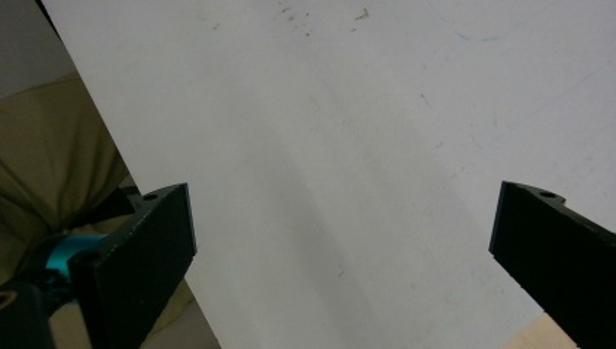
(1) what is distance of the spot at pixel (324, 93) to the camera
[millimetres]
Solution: around 268mm
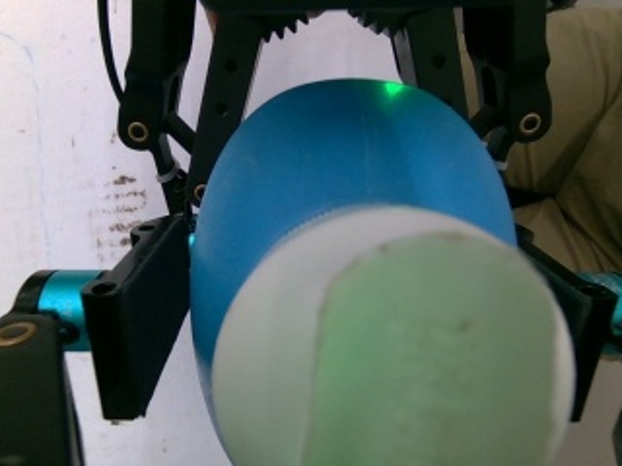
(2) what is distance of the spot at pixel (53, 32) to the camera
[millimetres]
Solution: around 301mm
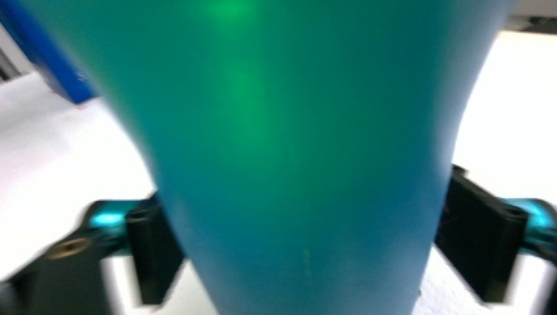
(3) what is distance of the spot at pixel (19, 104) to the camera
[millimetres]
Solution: around 386mm
